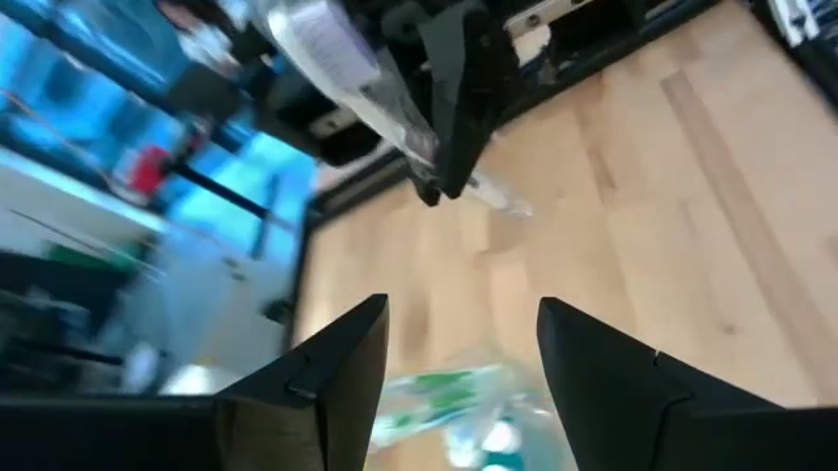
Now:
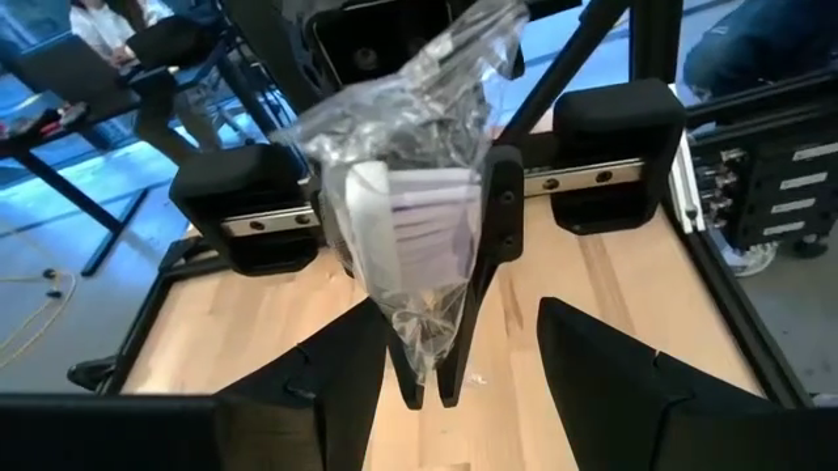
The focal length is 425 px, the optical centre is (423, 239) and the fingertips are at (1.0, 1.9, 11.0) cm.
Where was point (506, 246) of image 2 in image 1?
[507, 85]
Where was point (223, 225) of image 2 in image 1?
[310, 130]
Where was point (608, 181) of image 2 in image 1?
[583, 1]
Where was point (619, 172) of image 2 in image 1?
out of view
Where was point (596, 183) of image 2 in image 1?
[574, 6]
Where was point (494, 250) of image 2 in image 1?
[500, 90]
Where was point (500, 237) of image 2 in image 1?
[501, 78]
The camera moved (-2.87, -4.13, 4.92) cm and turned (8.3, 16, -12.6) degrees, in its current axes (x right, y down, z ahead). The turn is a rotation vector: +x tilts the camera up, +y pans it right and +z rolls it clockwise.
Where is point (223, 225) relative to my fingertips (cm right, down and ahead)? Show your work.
Match in image 1: (310, 130)
Lens distortion: small
Corrected for the turn = (310, 130) rotated by (-8.3, -16, 12.6) degrees = (199, 148)
Disparity in y = 148 − 225 = -77 px
Pixels from centre = 148 − 239 = -91 px
Depth = (focal length × move down − pixels from centre × move ahead) / disparity = (425 × (-4.13) − (-91) × 4.92) / (-77) = (-1755.25 − (-447.72)) / (-77) = -1307.53 / (-77) = 17.0 cm
Right of the camera = (x − centre x) × depth / focal length = (223 − 423) × 17.0 / 425 = -8.0 cm
Down from the camera = (y − centre y) × depth / focal length = (225 − 239) × 17.0 / 425 = -0.6 cm
From the fingertips = (right, down, depth) − fingertips = (-8.0, -0.6, 17.0) − (1.0, 1.9, 11.0) = (-9.0, -2.5, 6.0) cm
Is that point where the fingertips would close? no
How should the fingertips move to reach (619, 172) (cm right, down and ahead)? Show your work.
Match in image 1: out of view, so can't triangulate
Depth ≈ 16.1 cm
Right of the camera = (x − centre x) × depth / focal length = (619 − 423) × 16.1 / 425 = 7.4 cm
Down from the camera = (y − centre y) × depth / focal length = (172 − 239) × 16.1 / 425 = -2.5 cm
From the fingertips = (right, down, depth) − fingertips = (7.4, -2.5, 16.1) − (1.0, 1.9, 11.0) = (6.4, -4.4, 5.1) cm
Is that point where the fingertips would close? no
